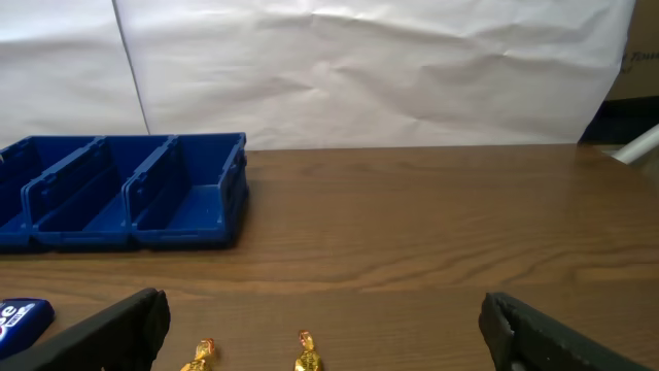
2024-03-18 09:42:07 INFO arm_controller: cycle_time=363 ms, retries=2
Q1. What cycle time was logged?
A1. The logged cycle time was 363 ms.

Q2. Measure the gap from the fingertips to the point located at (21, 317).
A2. Roughly 307mm.

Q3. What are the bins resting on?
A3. The bins are on the wooden table.

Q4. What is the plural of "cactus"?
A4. Cacti or cactuses

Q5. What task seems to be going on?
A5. It may be a sorting task, with the gripper placing small items into bins, though nothing is being held yet.

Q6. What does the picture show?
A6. A wooden table with blue open bins, a small blue item and two shiny gold objects, seen between dark gripper fingers in front of a creased white backdrop.

